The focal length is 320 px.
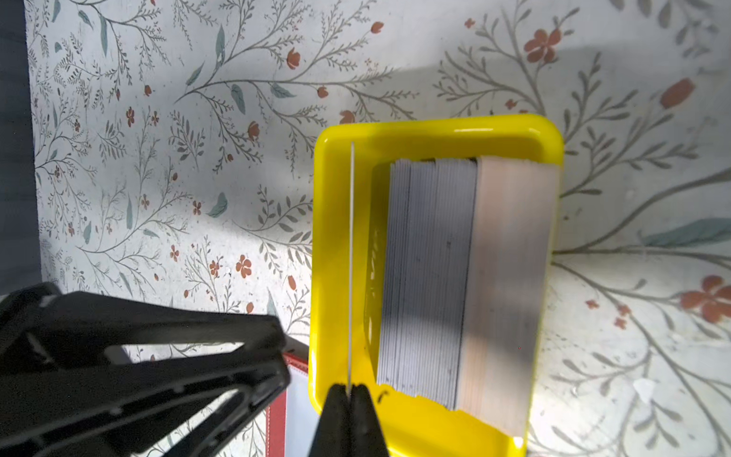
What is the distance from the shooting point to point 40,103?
40.8 cm

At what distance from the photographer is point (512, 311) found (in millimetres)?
105

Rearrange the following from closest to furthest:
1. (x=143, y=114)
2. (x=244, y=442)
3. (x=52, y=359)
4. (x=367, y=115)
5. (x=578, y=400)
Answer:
(x=52, y=359) < (x=578, y=400) < (x=367, y=115) < (x=244, y=442) < (x=143, y=114)

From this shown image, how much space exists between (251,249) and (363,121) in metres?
0.121

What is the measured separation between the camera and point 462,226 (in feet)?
0.360

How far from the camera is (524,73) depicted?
136 millimetres

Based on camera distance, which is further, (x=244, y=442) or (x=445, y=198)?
(x=244, y=442)

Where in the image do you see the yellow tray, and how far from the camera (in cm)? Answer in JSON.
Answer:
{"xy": [330, 239], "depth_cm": 15.3}

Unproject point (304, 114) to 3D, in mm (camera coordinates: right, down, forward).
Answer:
(-39, -67, 194)

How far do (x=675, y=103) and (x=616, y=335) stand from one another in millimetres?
82

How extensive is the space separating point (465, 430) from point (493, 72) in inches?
5.79

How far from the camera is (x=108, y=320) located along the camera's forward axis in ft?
0.343

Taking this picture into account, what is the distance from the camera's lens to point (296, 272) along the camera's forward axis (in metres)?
0.210

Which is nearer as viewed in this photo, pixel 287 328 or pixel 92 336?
pixel 92 336

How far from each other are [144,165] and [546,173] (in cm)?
32.9

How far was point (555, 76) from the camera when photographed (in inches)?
5.16

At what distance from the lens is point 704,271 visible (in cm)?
11.7

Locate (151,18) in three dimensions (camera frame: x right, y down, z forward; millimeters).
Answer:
(-186, -171, 263)
